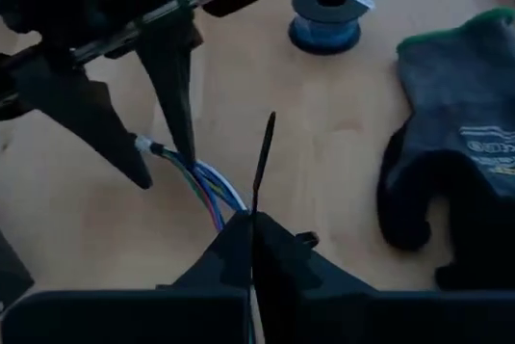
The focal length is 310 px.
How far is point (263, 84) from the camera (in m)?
0.277
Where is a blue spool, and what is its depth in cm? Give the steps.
Location: (324, 27)
Opposite edges: (290, 26), (359, 26)
Size in the image = 359 - 290 = 69 px
True size ≈ 6.1 cm
Distance from the camera = focal length · true size / size in the image = 310 · 6.1 / 69 = 27.4 cm
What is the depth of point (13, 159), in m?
0.265
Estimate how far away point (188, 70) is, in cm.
18.2
